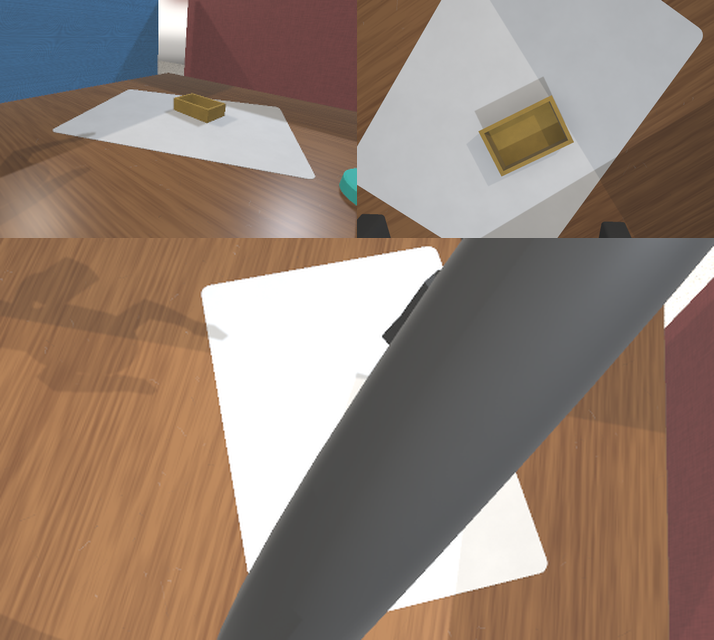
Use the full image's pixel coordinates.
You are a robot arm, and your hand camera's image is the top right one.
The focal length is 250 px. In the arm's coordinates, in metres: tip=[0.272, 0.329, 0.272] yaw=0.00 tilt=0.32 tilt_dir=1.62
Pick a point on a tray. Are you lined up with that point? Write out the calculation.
Tray: pixel (526, 136)
Spot straight below the gripper: (524, 144)
Gap right in the picture ~ 0.002 m
Gap up in the picture ~ 0.013 m
Picture right, in the arm's axes = (cos(yaw), sin(yaw)) = (cos(0.00), sin(0.00)) = (1.000, 0.000)
Picture up, in the arm's axes = (-sin(yaw), cos(yaw)) = (0.000, 1.000)
Move = gap right * picture right + gap up * picture up = 0.002 * (1.000, 0.000) + 0.013 * (0.000, 1.000) = (0.002, 0.013) m
Goal = tip + move = (0.272, 0.329) + (0.002, 0.013) = (0.274, 0.342) m
Distance to move = sqrt(0.002**2 + 0.013**2) = 0.013 m
Lined up (within 0.02 m)? 0.013 < 0.02, so yes
